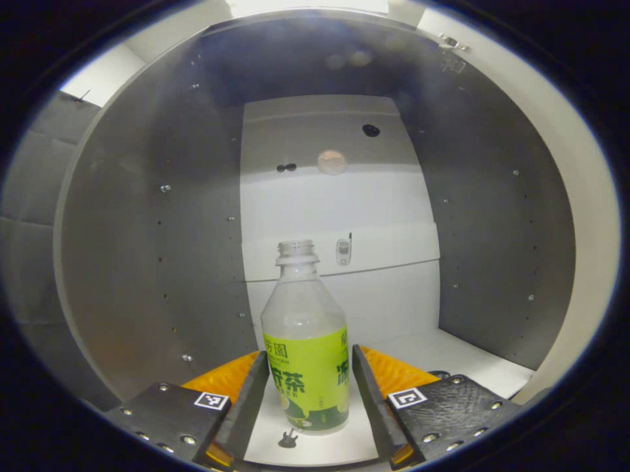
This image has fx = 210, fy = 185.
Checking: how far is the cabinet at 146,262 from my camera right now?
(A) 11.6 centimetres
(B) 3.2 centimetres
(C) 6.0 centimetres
A
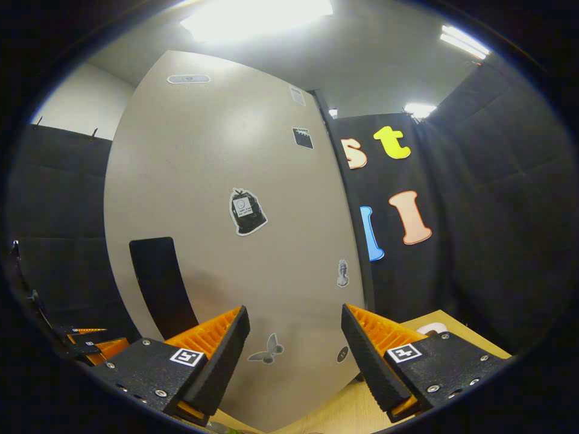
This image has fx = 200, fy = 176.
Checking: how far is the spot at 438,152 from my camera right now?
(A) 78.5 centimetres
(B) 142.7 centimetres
A
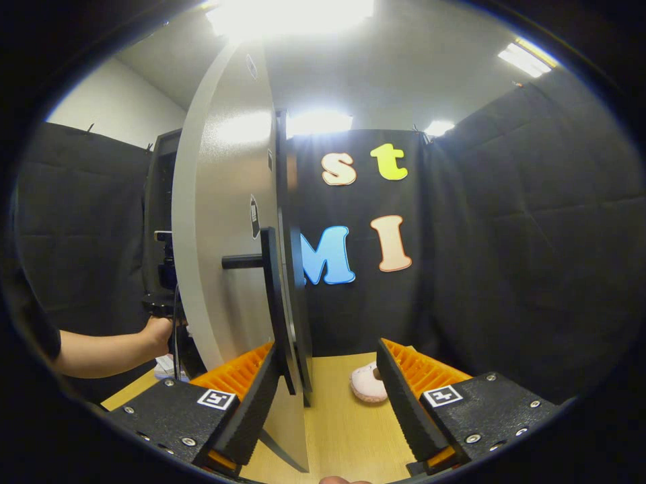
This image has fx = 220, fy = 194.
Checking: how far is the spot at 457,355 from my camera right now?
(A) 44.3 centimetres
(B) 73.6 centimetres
B
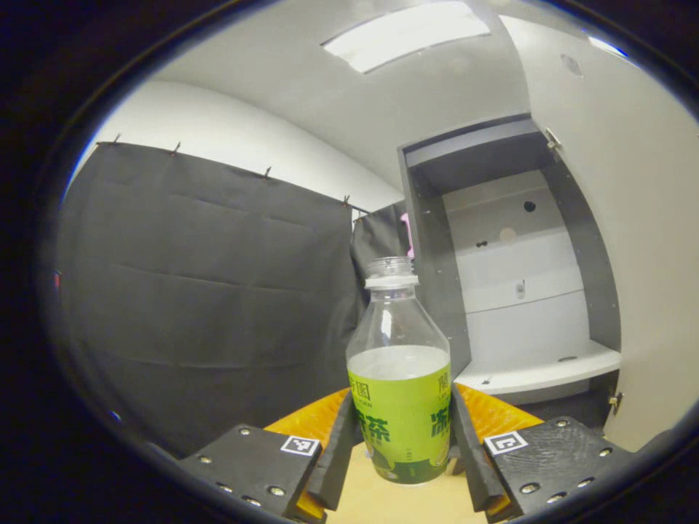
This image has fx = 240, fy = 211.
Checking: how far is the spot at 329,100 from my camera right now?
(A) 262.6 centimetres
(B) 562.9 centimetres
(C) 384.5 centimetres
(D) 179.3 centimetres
D
